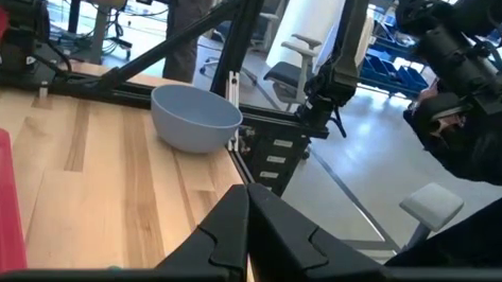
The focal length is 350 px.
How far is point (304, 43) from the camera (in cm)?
299.9
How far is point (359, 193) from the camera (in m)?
2.50
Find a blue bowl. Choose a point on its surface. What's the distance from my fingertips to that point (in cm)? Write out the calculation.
Where the fingertips would meet: pixel (250, 200), depth ≈ 11.0 cm
Blue bowl: pixel (201, 111), depth ≈ 60.8 cm
Ahead = object depth - fingertip depth = 60.8 - 11.0 = 49.8 cm
Right of the fingertips ≈ -4.1 cm
Down from the fingertips ≈ -6.9 cm
Distance = √(ahead² + right² + down²) = √(49.8² + (-4.1)² + (-6.9)²) = 50.4 cm
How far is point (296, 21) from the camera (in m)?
3.52
